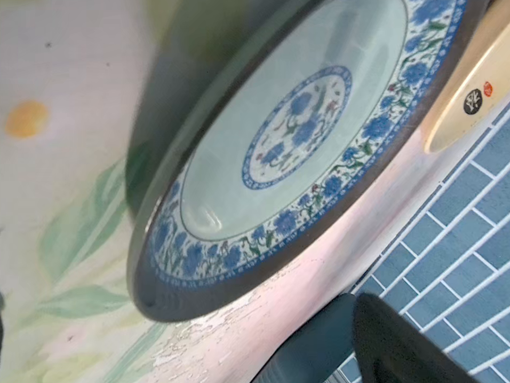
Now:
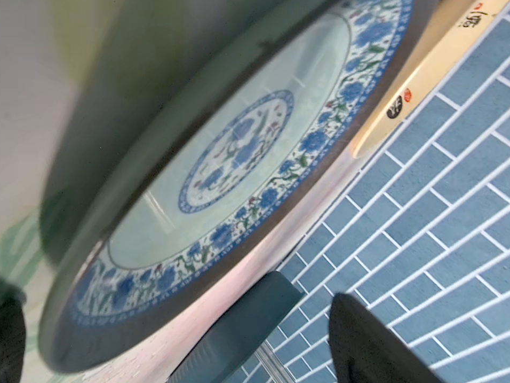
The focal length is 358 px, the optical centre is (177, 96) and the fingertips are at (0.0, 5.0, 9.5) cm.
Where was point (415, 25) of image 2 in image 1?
out of view
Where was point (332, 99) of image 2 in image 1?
[394, 82]
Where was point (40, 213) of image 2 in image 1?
[127, 161]
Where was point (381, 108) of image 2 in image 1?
[451, 92]
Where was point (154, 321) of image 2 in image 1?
[223, 296]
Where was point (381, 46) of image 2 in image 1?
[441, 23]
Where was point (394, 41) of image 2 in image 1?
[455, 16]
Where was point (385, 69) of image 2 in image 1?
[449, 47]
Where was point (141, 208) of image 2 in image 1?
[204, 167]
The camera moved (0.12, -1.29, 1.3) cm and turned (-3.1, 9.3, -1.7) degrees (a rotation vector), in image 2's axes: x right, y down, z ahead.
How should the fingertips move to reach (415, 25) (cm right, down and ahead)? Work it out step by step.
Same point in image 1: out of view, so can't triangulate
Depth by eye ≈ 12.9 cm
Right of the camera ≈ 8.6 cm
Down from the camera ≈ -2.4 cm
Offset = (right, down, depth) - fingertips = (8.6, -2.4, 12.9) - (0.0, 5.0, 9.5) = (8.6, -7.4, 3.4) cm
Between the fingers? no
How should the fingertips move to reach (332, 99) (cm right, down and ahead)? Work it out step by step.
Same point in image 1: (394, 82)
Lens distortion: small
Corrected for the turn = (394, 82) rotated by (3.1, -9.3, 1.7) degrees = (322, 70)
Shift in y = 70 - 99 = -29 px
Pixels from centre = 70 - 96 = -26 px
Depth = (focal length · move down - pixels from centre · move ahead) / shift = (358 · (-1.29) - (-26) · 1.3) / (-29) = (-461.82 - (-33.8)) / (-29) = -428.02 / (-29) = 14.8 cm
Right of the camera = (x - centre x) · depth / focal length = (332 - 177) · 14.8 / 358 = 6.4 cm
Down from the camera = (y - centre y) · depth / focal length = (99 - 96) · 14.8 / 358 = 0.1 cm
Offset = (right, down, depth) - fingertips = (6.4, 0.1, 14.8) - (0.0, 5.0, 9.5) = (6.4, -4.9, 5.3) cm
Between the fingers? no
